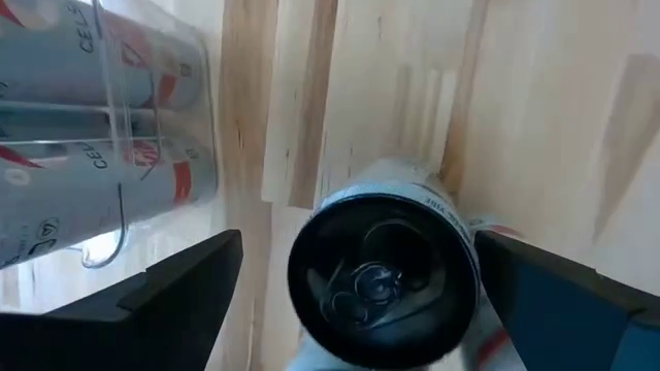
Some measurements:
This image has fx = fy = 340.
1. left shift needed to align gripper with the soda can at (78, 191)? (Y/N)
Y
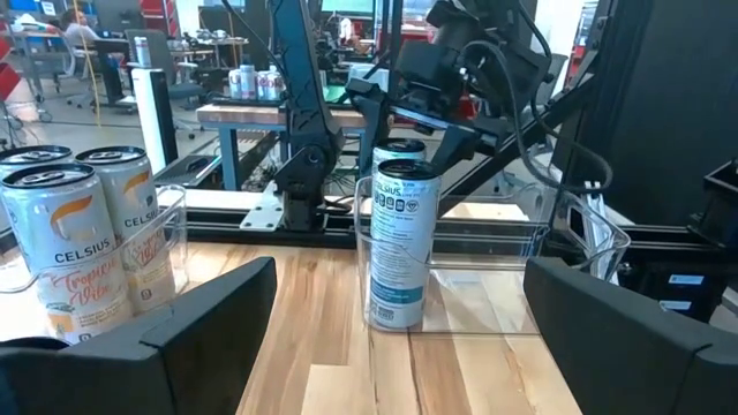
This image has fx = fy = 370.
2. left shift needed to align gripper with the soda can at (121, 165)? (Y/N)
Y
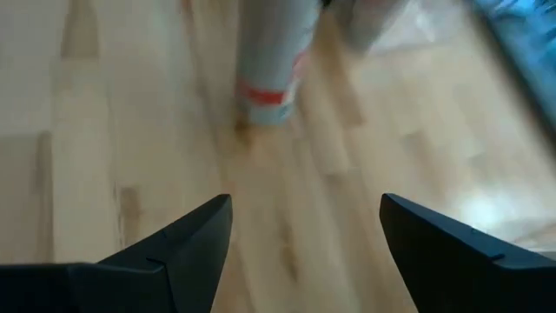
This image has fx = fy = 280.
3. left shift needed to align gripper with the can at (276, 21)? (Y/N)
Y
